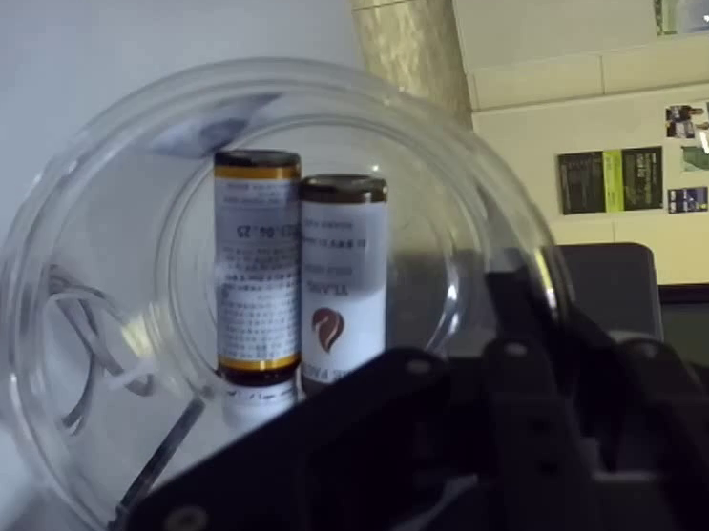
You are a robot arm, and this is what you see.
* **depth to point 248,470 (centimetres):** 9.6
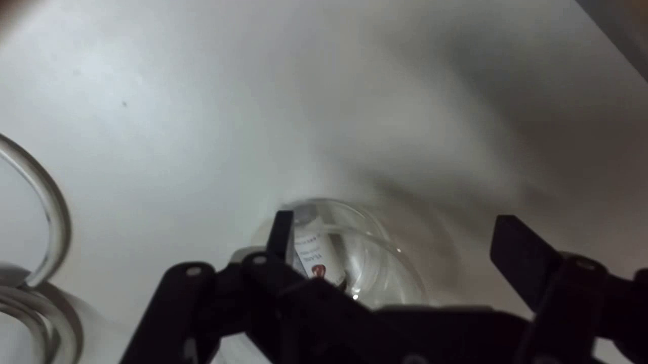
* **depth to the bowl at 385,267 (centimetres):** 27.8
